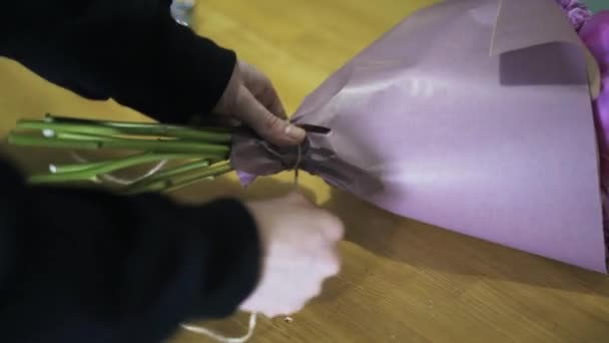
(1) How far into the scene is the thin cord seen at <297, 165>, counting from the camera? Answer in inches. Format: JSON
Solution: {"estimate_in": 31.2}
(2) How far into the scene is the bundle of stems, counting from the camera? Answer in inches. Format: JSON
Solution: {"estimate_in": 28.8}
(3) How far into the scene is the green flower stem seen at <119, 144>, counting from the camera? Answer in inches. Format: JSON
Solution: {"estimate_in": 28.4}
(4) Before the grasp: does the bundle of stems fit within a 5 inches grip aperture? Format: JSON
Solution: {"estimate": true}
